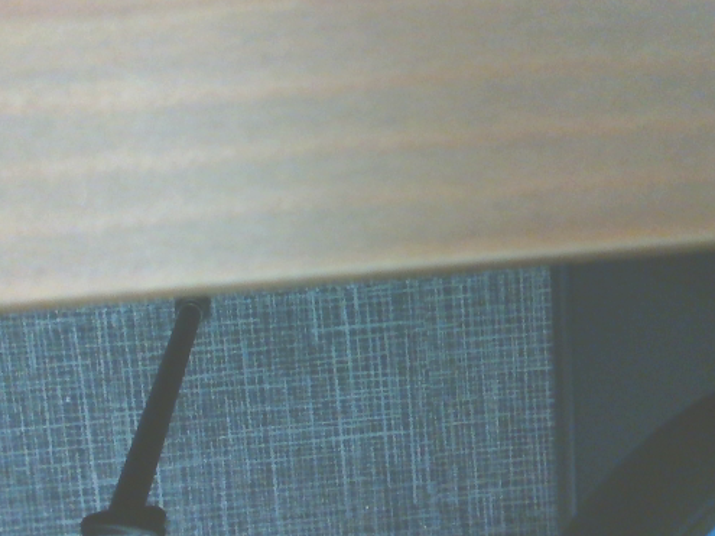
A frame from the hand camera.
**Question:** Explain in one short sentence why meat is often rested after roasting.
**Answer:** Resting helps the meat keep its juices when it is cut.

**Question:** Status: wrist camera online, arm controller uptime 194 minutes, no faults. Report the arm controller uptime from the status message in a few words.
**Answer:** 194 minutes

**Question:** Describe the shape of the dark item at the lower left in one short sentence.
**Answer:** It is a long, straight, narrow rod with a wider piece at its bottom end.

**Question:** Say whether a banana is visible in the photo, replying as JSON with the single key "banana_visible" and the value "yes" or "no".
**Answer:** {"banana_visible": "no"}

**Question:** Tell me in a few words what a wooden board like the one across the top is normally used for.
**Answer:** Building furniture or shelving

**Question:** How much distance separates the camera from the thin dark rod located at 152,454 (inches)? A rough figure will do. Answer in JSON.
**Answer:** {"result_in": 22}

